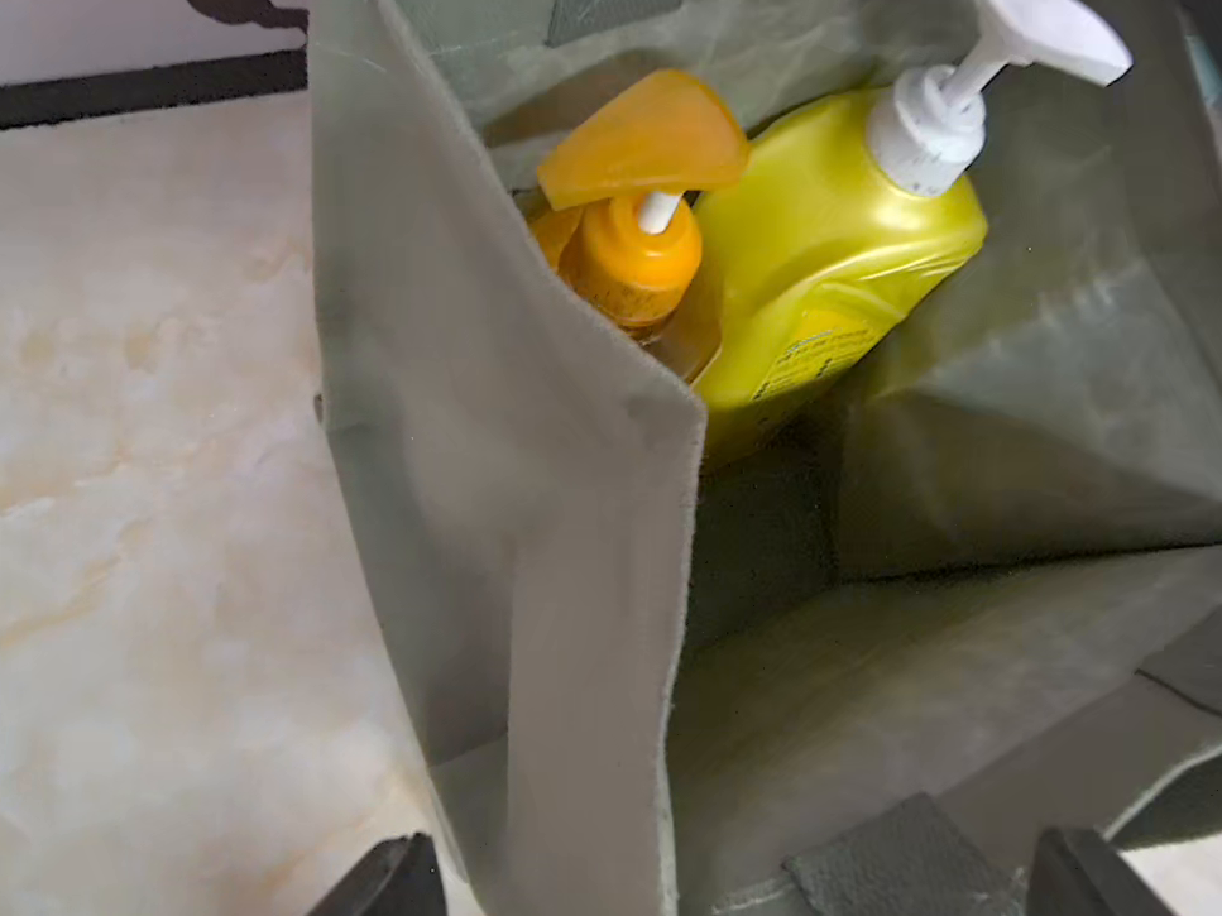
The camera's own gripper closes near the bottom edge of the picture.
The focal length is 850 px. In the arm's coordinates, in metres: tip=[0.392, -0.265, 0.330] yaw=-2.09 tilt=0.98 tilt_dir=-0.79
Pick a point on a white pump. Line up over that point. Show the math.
White pump: pixel (925, 135)
Where the gripper would land: (454, 865)
Error right in the image ≈ 0.094 m
Error up in the image ≈ 0.194 m
Image right, in the arm's axes = (cos(yaw), sin(yaw)) = (cos(-2.09), sin(-2.09)) = (-0.496, -0.868)
Image up, in the arm's axes = (-sin(yaw), cos(yaw)) = (0.868, -0.496)
Move = error right · image right + error up · image up = 0.094 · (-0.496, -0.868) + 0.194 · (0.868, -0.496) = (0.122, -0.178) m
New position = tip + move = (0.392, -0.265) + (0.122, -0.178) = (0.514, -0.443) m
Distance to move = √(0.122² + (-0.178)²) = 0.216 m
Lined up already (within 0.02 m)? 0.216 ≥ 0.02, so no
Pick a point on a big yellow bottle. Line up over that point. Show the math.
Big yellow bottle: pixel (849, 220)
Where the gripper would land: (454, 865)
Error right in the image ≈ 0.083 m
Error up in the image ≈ 0.183 m
Image right, in the arm's axes = (cos(yaw), sin(yaw)) = (cos(-2.09), sin(-2.09)) = (-0.496, -0.868)
Image up, in the arm's axes = (-sin(yaw), cos(yaw)) = (0.868, -0.496)
Move = error right · image right + error up · image up = 0.083 · (-0.496, -0.868) + 0.183 · (0.868, -0.496) = (0.118, -0.163) m
New position = tip + move = (0.392, -0.265) + (0.118, -0.163) = (0.510, -0.428) m
Distance to move = √(0.118² + (-0.163)²) = 0.201 m
Lined up already (within 0.02 m)? 0.201 ≥ 0.02, so no
